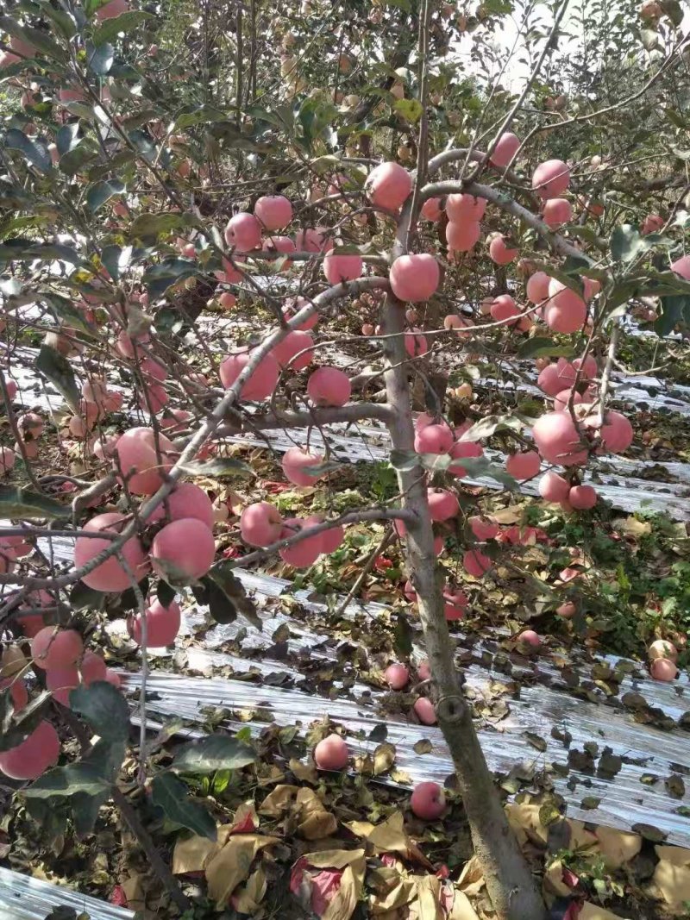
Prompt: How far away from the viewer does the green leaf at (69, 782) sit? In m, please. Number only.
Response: 1.006

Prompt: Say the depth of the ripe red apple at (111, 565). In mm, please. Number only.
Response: 1122

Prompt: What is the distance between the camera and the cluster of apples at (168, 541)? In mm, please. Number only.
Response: 1046

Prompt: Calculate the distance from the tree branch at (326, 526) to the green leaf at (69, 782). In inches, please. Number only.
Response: 19.9

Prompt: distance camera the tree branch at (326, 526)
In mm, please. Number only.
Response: 1382

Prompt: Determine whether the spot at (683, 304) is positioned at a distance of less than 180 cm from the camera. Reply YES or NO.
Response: YES.

